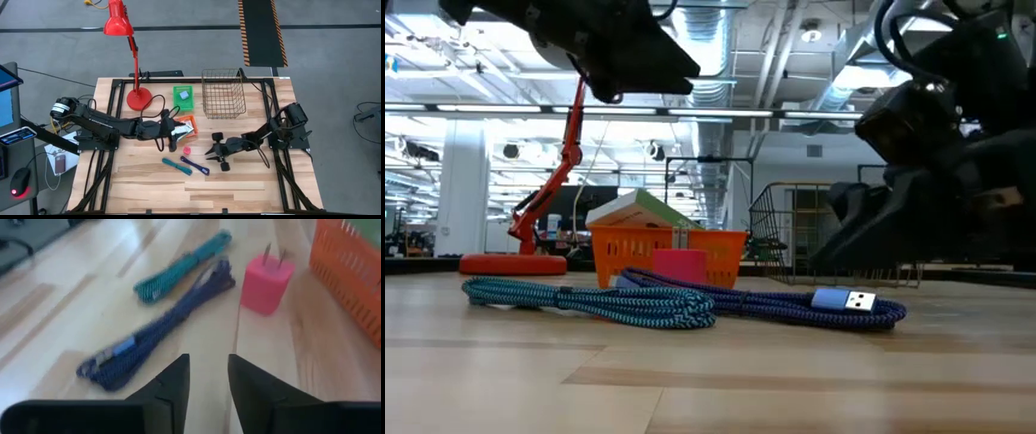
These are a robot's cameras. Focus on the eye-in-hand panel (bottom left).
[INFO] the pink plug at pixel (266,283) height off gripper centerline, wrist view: up: 3.4 centimeters
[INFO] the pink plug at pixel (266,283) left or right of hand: right
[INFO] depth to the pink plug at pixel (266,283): 15.8 centimeters
